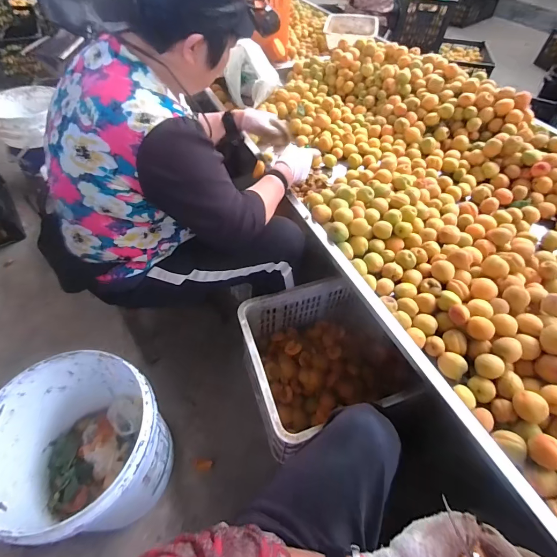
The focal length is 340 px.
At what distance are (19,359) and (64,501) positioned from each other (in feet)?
1.70

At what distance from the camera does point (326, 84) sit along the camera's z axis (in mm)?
1419

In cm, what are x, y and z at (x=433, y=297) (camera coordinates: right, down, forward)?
(33.2, 3.8, 72.5)

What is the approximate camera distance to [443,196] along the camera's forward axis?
0.97 meters

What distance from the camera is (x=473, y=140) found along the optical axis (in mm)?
1160

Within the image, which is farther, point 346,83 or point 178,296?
point 346,83

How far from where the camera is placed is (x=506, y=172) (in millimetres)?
1067

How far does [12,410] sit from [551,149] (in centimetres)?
159.7

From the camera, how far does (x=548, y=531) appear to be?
1.603 feet

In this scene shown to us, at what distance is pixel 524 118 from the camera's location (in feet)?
3.67

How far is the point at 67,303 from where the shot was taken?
1.14m

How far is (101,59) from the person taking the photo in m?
0.56

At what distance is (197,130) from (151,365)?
0.80 m

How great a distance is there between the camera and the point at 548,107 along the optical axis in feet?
5.91

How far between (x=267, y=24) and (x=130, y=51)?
0.903 feet

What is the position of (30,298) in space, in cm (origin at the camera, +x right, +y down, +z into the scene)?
(-85.4, 6.6, 115.4)

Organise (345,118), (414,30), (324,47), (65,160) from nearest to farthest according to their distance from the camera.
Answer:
(65,160), (345,118), (324,47), (414,30)

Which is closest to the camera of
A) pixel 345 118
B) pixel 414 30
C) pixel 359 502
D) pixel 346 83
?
pixel 359 502

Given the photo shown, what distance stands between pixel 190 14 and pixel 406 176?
723mm

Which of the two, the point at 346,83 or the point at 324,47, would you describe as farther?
the point at 324,47

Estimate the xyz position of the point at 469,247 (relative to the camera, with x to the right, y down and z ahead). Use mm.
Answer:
(485, -81, 851)

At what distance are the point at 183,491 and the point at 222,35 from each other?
1024 millimetres

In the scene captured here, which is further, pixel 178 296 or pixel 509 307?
pixel 178 296
